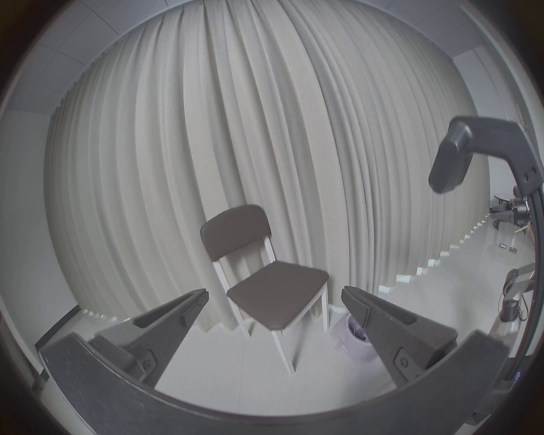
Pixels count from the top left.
[request] I'd like the distance from the camera to point (279, 256). (in centimetres)
[reply] I'd say 88.1cm.
[request] From where the camera is, is point (255, 329) the more distant one compared to point (149, 232)?
[reply] yes
[request] Find the distance between point (359, 242) and the camera. (in centimetres)
[reply] About 76.8cm from the camera.
[request] Point (255, 329) and point (393, 210): distance in centimetres?
[reply] It comes to 118.5cm.
[request] Please tell me the depth of point (204, 257) as seen from the camera. (in centimetres)
[reply] 75.7cm from the camera.
[request] What's the z-distance of point (393, 210) from the camera in centimetres?
[reply] 74.5cm or so.
[request] Tell me if point (201, 201) is beyond 50cm from the camera.
[reply] yes
